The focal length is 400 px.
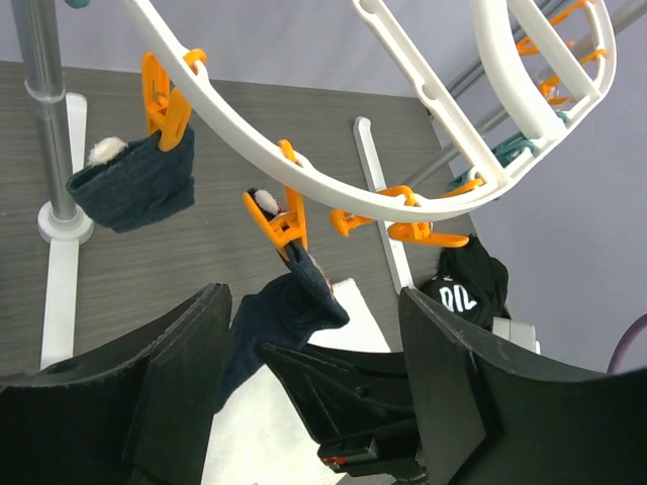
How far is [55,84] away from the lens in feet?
0.928

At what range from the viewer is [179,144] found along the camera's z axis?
0.236 m

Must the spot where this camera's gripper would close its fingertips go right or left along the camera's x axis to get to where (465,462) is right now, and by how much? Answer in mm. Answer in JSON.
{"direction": "right", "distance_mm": 33}

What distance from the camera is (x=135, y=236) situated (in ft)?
1.752

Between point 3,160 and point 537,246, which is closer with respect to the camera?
point 3,160

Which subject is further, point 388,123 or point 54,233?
point 388,123

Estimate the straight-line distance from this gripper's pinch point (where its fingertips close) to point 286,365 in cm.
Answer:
14.3

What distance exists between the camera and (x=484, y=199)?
210 mm

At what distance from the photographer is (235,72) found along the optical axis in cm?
68.8

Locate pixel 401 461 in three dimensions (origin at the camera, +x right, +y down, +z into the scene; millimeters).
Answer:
(47, 132, 239)

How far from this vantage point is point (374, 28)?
0.224m

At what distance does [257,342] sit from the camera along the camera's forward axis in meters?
0.284

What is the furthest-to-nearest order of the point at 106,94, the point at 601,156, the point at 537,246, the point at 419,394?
the point at 537,246
the point at 601,156
the point at 106,94
the point at 419,394

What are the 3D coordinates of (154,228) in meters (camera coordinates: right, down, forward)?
(-0.236, -0.022, 0.549)

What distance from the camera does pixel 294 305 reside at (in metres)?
0.287

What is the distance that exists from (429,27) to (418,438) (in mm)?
728

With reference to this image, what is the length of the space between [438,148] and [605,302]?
46.0 cm

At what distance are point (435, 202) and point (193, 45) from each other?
562 mm

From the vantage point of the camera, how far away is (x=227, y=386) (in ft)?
0.952

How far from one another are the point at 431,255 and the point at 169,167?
620 mm

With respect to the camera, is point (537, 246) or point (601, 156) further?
point (537, 246)

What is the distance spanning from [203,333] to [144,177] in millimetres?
173

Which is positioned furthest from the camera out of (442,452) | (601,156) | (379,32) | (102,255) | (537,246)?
(537,246)

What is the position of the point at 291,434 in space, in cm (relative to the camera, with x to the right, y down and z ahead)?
(-4.3, 24.9, 51.6)

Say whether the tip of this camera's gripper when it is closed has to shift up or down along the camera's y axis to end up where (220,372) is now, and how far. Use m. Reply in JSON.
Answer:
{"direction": "down", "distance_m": 0.025}

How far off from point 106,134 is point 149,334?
0.574 m

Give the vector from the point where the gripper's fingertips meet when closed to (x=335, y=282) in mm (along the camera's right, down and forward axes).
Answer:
(21, 44, 506)
